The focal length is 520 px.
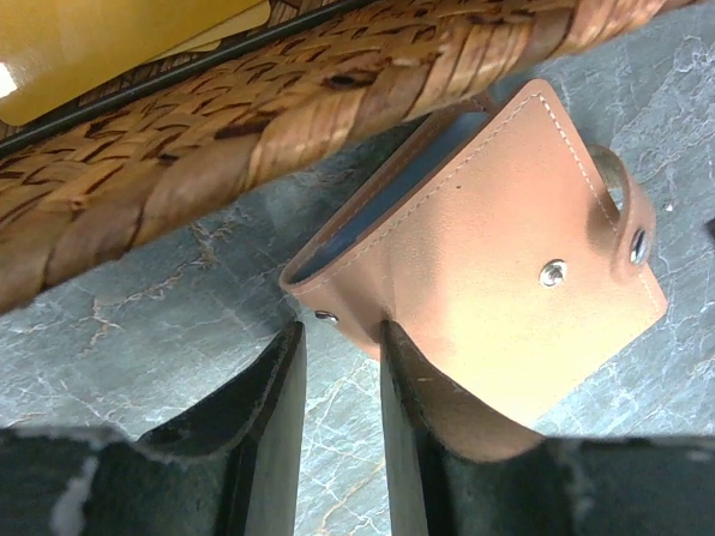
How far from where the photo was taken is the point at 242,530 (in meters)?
0.060

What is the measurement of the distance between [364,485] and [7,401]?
0.123m

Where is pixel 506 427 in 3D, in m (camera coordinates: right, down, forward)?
(0.022, 0.023, 0.076)

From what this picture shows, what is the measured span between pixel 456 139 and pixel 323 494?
136mm

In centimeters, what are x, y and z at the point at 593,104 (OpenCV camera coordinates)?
(6.9, -4.8, 15.3)

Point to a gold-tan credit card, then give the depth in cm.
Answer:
[12, 37], 9.1 cm

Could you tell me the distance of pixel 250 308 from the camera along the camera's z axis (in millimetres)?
142

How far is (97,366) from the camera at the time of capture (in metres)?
0.132

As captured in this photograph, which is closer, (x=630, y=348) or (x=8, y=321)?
(x=8, y=321)

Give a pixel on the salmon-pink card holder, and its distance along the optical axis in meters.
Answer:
(503, 254), 0.139 meters

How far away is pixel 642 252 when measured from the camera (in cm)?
13.7

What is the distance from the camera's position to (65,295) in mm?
121

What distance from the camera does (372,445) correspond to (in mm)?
187

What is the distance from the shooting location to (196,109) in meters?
0.069

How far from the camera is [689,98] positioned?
0.166 m

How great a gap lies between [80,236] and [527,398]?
0.160 m

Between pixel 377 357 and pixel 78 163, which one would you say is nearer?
pixel 78 163

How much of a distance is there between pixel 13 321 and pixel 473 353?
0.399 ft

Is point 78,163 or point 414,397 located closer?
point 78,163
